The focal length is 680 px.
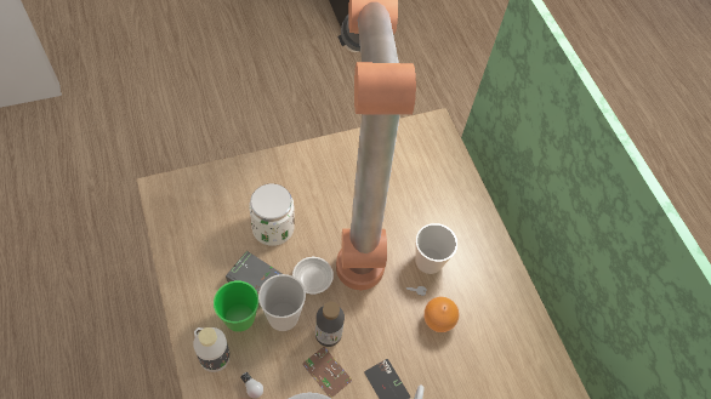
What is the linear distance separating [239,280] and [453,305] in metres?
0.420

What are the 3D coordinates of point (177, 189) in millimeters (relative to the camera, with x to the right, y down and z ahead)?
(-379, -21, 1467)

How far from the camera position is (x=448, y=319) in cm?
129.9

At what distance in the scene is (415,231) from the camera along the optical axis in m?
1.457

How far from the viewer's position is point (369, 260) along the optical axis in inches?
50.82

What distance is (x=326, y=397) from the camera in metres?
1.252

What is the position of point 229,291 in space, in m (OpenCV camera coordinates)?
(-0.237, 0.175, 1.299)

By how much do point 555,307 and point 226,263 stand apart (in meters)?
0.737

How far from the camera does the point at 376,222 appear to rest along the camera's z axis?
1.214 meters

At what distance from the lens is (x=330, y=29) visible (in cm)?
257.2

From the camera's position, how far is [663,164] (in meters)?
2.365

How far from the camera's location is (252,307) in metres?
1.322

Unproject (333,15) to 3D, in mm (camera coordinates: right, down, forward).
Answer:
(-85, -712, 2611)

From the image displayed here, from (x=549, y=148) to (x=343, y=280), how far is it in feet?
1.636

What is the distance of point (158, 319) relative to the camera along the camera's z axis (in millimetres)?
1962

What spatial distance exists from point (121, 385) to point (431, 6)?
176.9 cm
